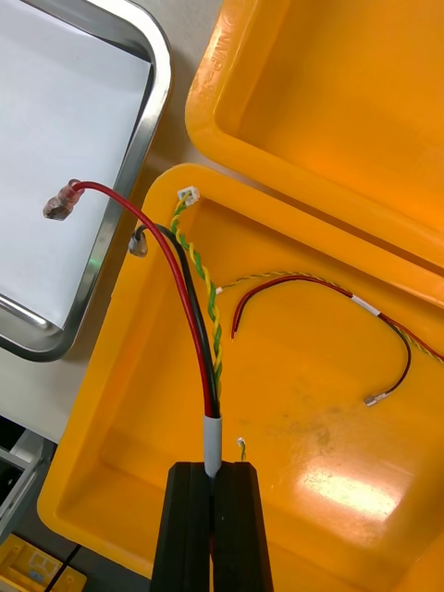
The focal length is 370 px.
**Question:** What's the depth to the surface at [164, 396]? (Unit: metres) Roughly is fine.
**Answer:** About 0.31 metres

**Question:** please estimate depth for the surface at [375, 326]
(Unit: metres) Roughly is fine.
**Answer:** About 0.27 metres

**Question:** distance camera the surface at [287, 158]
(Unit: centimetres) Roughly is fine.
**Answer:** About 24 centimetres

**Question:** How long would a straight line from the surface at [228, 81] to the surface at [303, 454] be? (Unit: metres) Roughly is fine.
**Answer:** About 0.28 metres

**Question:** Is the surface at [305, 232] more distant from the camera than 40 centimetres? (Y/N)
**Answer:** N

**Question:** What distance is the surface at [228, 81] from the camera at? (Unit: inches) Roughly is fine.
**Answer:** About 7 inches

